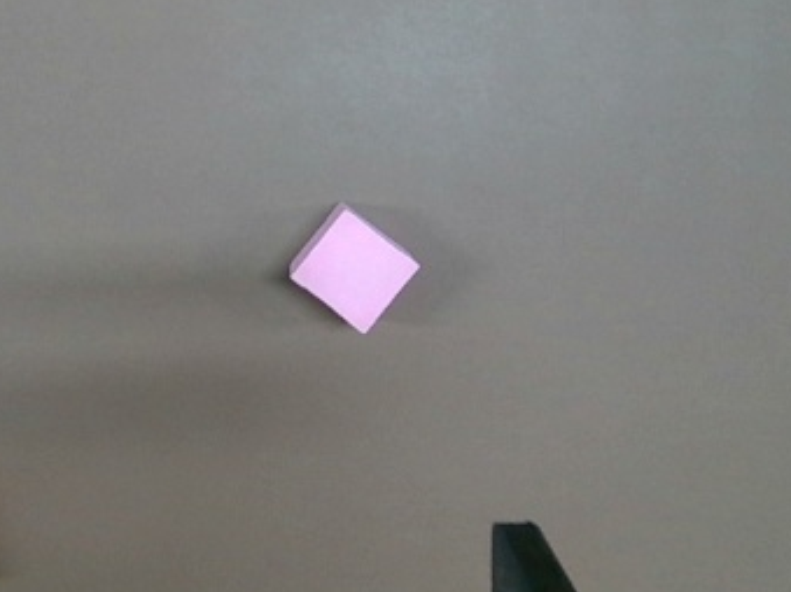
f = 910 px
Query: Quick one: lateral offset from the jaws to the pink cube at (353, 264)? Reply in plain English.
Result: Best guess: 58 mm right.
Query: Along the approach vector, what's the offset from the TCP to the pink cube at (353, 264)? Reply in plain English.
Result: 427 mm or so.
